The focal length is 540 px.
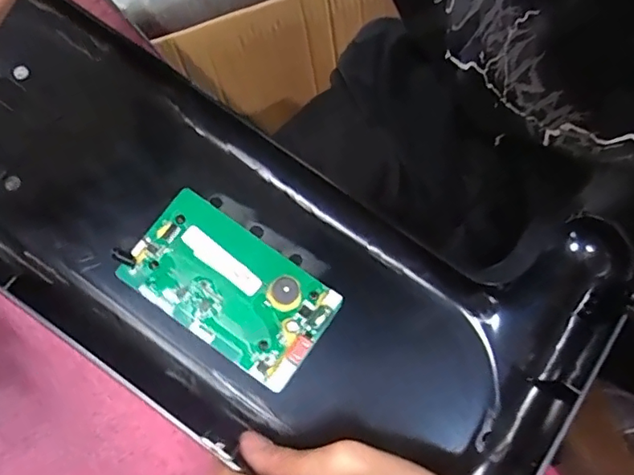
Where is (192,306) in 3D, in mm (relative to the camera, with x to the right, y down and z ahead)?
(-65, 36, 281)

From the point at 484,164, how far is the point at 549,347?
0.198m

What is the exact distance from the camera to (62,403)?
284mm

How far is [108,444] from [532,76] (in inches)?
12.30

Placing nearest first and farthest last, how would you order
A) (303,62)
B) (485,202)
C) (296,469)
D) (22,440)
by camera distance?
(296,469)
(22,440)
(485,202)
(303,62)

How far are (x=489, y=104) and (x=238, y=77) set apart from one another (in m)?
0.348

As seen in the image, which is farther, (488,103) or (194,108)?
(488,103)

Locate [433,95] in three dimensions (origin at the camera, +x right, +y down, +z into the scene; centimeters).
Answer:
(9.9, -12.0, 45.4)

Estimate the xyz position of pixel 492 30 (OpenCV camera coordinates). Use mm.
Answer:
(111, -131, 338)

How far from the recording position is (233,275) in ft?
0.942

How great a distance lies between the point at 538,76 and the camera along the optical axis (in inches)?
12.21

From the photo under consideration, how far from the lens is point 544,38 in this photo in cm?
29.3

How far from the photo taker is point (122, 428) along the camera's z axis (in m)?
0.281

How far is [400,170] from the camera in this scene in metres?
0.459

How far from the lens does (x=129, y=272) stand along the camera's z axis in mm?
283

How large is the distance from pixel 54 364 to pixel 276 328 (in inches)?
4.79

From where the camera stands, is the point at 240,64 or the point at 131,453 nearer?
the point at 131,453

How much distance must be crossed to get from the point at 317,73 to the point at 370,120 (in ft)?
0.788

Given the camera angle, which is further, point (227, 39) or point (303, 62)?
point (303, 62)

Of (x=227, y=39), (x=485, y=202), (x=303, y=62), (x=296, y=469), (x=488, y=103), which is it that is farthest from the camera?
(x=303, y=62)

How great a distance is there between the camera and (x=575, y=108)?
0.988 ft

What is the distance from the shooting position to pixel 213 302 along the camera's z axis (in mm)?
282

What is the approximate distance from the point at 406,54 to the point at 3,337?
36.8 cm
